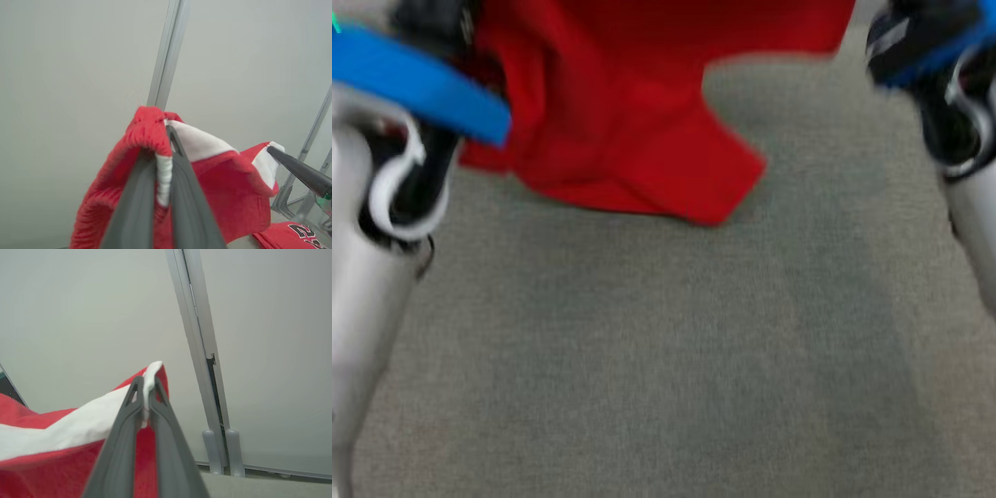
From where the picture was taken, the plain wall located at (274, 335) is about 41.5 cm away.
From where the picture was taken, the spot at (81, 339) is about 57.9 cm away.
From where the picture was taken, the spot at (247, 445) is about 58.7 cm away.
From where the picture was taken, the spot at (230, 259) is about 37.0 cm away.
From where the picture was taken, the spot at (185, 308) is about 43.9 cm away.
